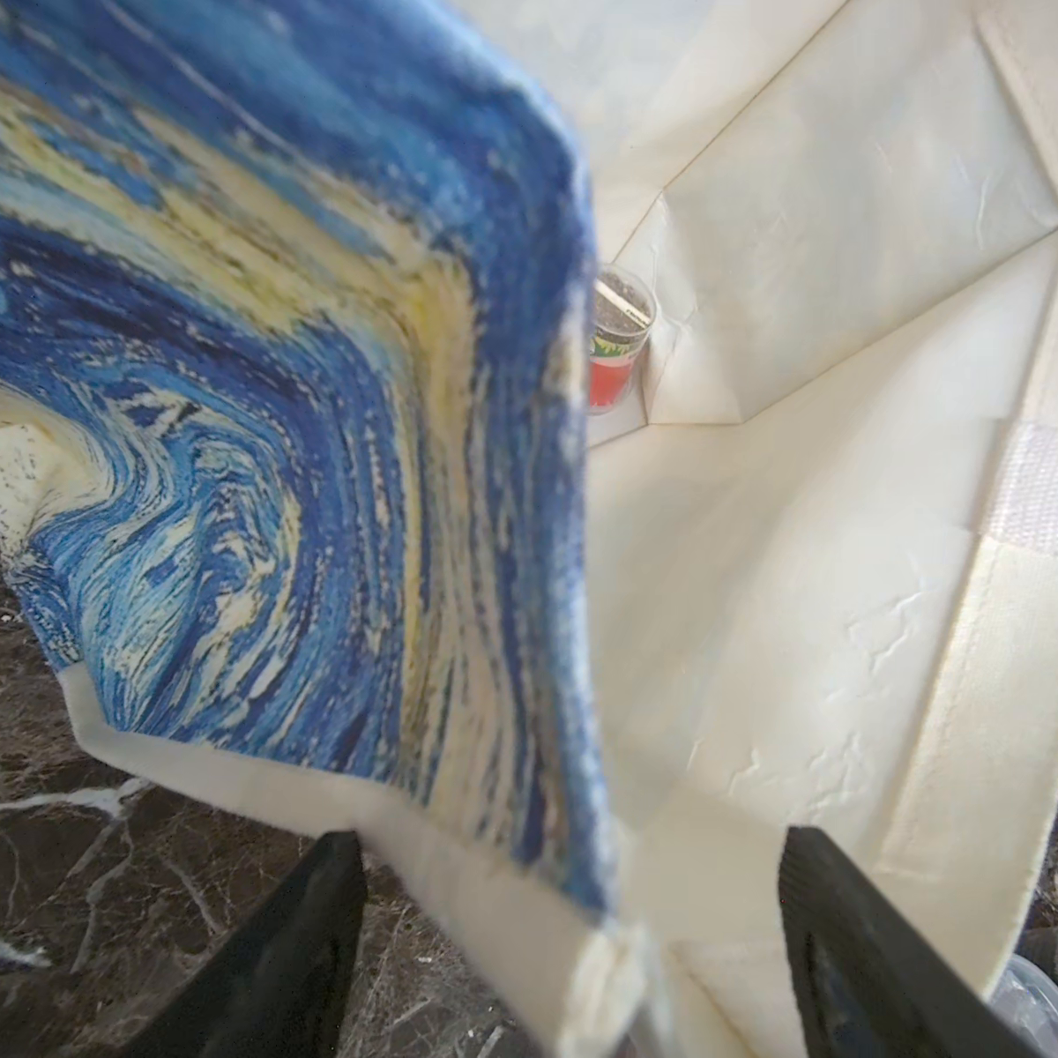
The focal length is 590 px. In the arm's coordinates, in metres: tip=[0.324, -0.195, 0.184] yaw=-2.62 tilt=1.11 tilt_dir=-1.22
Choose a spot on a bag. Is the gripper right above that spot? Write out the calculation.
Bag: pixel (197, 262)
Where the gripper would land: (425, 929)
Gap right in the picture ≈ -0.069 m
Gap up in the picture ≈ 0.063 m
Picture right, in the arm's axes = (cos(yaw), sin(yaw)) = (cos(-2.62), sin(-2.62)) = (-0.867, -0.498)
Picture up, in the arm's axes = (-sin(yaw), cos(yaw)) = (0.498, -0.867)
Move = gap right × picture right + gap up × picture up = -0.069 × (-0.867, -0.498) + 0.063 × (0.498, -0.867) = (0.091, -0.020) m
Target = tip + move = (0.324, -0.195) + (0.091, -0.020) = (0.415, -0.215) m
Distance to move = √(0.091² + (-0.020)²) = 0.093 m
Lined up (within 0.02 m)? 0.093 ≥ 0.02, so no
